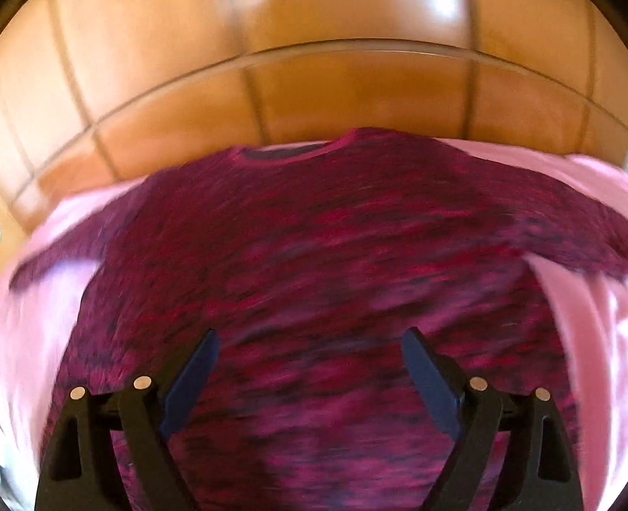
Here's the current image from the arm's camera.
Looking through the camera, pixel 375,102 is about 37 centimetres away.
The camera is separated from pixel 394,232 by 18 centimetres.
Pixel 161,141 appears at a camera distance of 40 centimetres.
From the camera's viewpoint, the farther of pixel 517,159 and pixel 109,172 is pixel 109,172.
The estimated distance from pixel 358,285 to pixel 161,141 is 47 centimetres.
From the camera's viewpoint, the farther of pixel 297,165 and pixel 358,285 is pixel 297,165.
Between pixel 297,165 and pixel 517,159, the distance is 38 centimetres.
